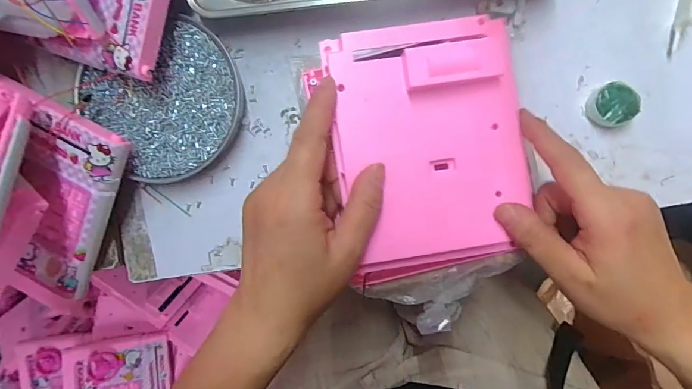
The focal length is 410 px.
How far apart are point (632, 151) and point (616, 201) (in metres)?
0.125

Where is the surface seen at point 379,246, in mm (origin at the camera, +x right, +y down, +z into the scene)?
(22, 34, 266)

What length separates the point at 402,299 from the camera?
321mm

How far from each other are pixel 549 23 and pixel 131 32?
0.319 m

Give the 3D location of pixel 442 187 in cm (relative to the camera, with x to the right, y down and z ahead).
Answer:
(6.4, -0.5, 26.8)

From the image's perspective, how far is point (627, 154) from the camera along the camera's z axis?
31.7cm

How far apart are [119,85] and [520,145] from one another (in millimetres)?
316

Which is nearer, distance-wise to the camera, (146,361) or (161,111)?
(161,111)

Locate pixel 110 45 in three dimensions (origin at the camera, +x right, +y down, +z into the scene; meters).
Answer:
(-0.173, -0.109, 0.303)

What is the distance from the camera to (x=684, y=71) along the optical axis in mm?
310

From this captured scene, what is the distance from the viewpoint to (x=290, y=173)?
9.16 inches

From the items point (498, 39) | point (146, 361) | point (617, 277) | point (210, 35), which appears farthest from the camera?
point (146, 361)

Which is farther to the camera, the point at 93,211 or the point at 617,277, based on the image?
the point at 93,211

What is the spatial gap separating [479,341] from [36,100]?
439 millimetres

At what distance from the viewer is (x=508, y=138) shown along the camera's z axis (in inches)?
10.43

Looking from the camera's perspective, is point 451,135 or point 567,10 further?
point 567,10

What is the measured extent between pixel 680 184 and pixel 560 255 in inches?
6.24

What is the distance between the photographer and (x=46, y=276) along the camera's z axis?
34.6 centimetres

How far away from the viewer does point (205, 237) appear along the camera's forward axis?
0.364 meters

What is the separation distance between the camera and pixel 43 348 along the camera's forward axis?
0.755 m

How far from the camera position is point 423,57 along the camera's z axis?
0.246 m

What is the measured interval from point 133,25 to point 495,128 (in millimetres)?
265

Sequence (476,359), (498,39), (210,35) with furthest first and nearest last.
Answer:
(476,359) → (210,35) → (498,39)
